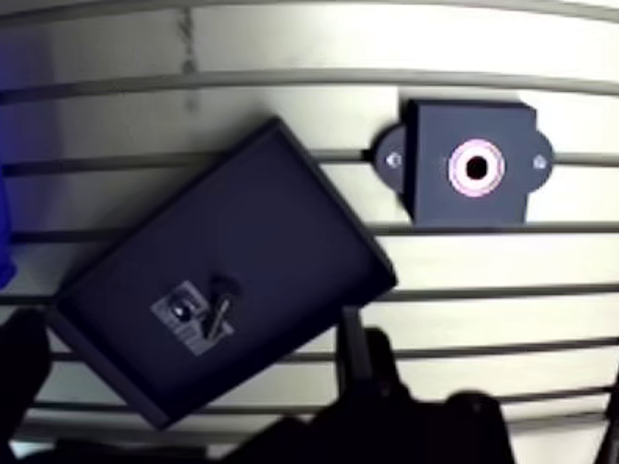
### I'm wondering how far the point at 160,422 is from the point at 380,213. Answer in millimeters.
218

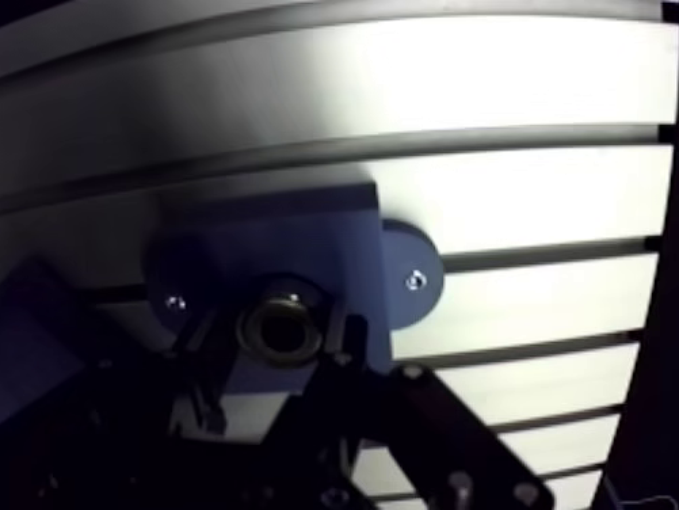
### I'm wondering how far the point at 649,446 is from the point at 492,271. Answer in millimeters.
1899

